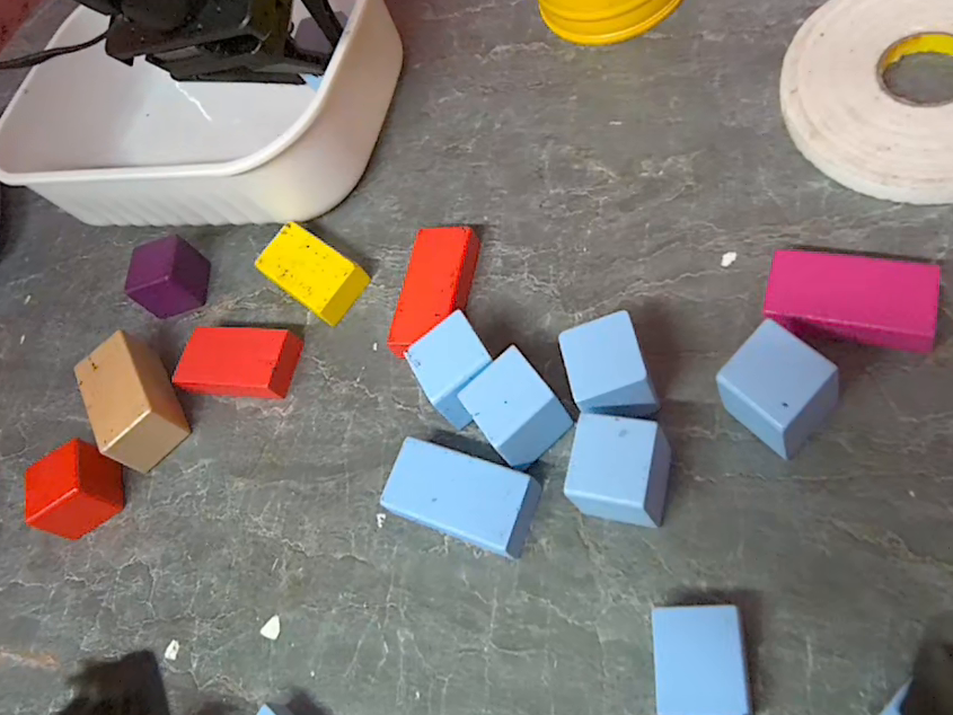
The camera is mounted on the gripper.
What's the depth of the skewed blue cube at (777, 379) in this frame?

Roughly 26.7 cm

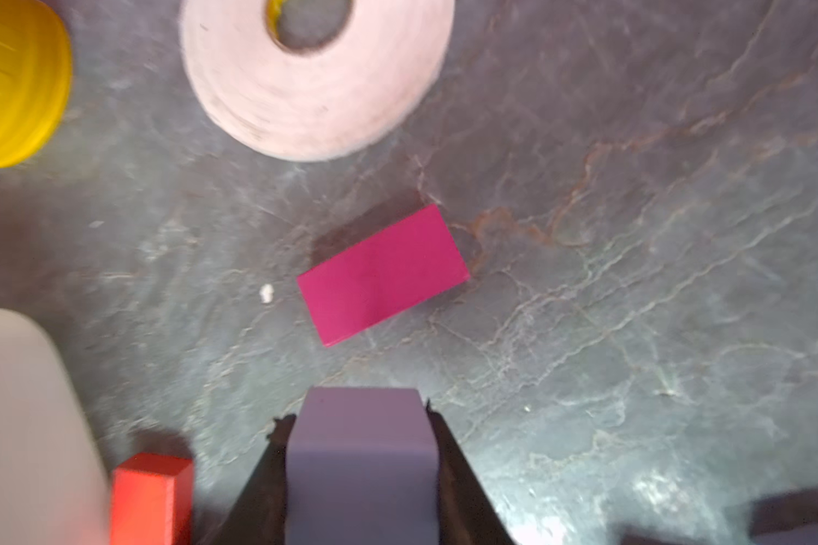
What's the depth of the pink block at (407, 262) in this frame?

Roughly 13.6 cm

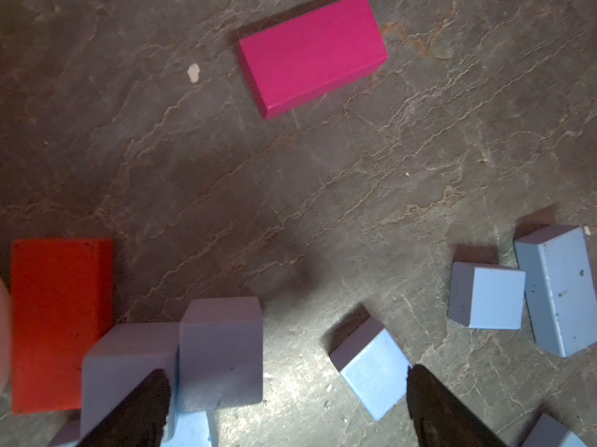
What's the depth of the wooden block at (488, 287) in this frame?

Roughly 13.8 cm

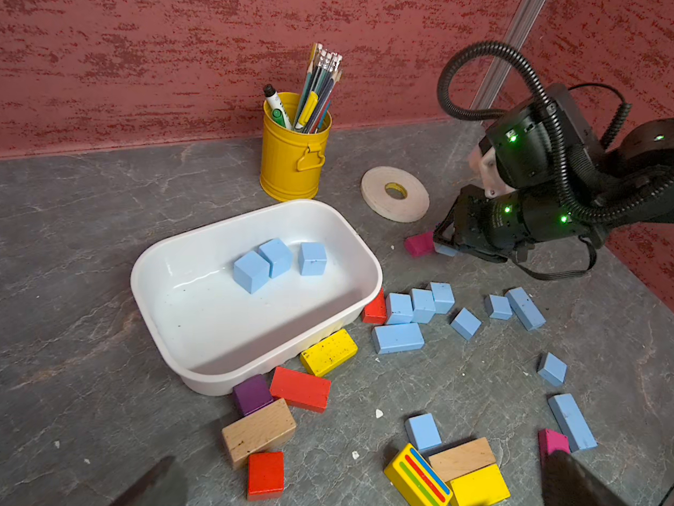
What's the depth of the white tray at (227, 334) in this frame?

Roughly 40.0 cm

